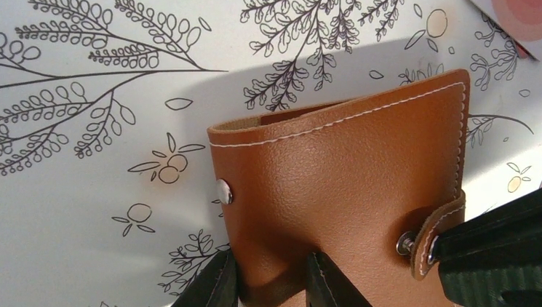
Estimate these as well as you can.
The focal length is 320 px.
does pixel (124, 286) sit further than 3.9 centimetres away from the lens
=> yes
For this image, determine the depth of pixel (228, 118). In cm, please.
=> Approximately 8.5 centimetres.
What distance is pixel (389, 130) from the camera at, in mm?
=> Looks like 87 millimetres.
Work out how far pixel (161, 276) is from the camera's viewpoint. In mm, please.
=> The camera is 90 millimetres from pixel (161, 276).
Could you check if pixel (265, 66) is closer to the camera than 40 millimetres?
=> no
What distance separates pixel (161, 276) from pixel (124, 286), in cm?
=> I get 1.0 centimetres.
